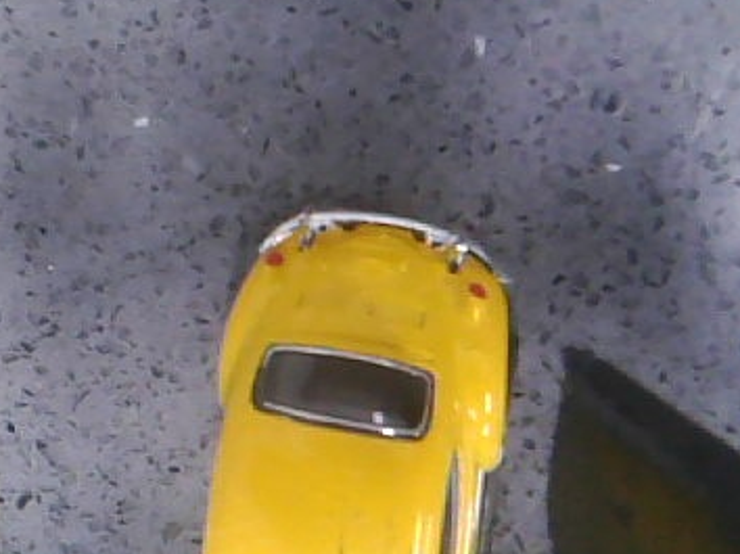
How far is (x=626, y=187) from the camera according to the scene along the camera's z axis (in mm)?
163

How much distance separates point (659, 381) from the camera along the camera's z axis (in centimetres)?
16.8

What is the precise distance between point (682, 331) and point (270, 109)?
0.241 ft

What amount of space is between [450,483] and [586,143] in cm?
5.8

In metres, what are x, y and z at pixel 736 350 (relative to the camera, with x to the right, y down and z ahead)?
(0.055, 0.011, 0.165)

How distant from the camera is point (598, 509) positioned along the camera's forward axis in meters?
0.097

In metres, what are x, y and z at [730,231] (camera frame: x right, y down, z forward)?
(0.053, -0.007, 0.162)

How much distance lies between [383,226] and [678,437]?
0.207 feet

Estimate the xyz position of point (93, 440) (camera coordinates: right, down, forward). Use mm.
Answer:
(-51, 30, 189)

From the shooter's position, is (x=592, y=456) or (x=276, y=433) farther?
(x=276, y=433)

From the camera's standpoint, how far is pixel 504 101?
16.4 centimetres

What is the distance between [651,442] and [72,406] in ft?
0.391

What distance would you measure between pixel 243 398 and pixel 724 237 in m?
0.076

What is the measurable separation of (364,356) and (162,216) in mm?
57

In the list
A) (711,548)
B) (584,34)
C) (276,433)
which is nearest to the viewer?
(711,548)

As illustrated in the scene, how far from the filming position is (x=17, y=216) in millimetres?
183

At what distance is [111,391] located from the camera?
7.34 inches

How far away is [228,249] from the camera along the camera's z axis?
177 mm

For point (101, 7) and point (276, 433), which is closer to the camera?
point (276, 433)

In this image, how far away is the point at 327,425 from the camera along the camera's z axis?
0.451 ft

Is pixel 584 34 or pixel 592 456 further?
pixel 584 34

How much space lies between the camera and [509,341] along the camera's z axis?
0.165 m

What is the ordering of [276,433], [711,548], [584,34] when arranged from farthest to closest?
1. [584,34]
2. [276,433]
3. [711,548]
